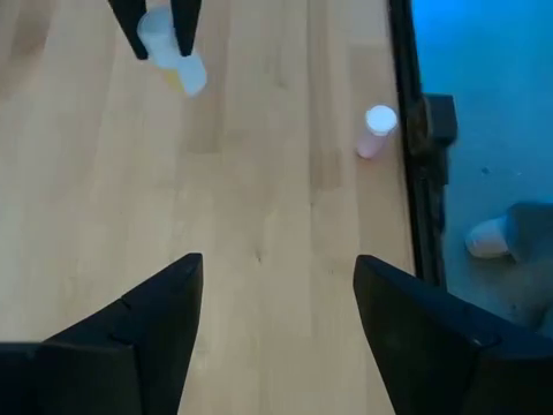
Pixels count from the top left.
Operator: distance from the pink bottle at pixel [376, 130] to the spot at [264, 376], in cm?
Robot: 24.0 centimetres
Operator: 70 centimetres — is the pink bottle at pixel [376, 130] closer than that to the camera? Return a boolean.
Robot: true
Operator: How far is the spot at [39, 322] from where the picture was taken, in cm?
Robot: 34.3 centimetres
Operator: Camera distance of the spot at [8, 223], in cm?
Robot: 37.4 centimetres
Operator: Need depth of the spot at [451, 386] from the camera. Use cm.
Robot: 6.6 centimetres
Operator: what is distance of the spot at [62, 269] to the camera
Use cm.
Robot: 36.0 centimetres
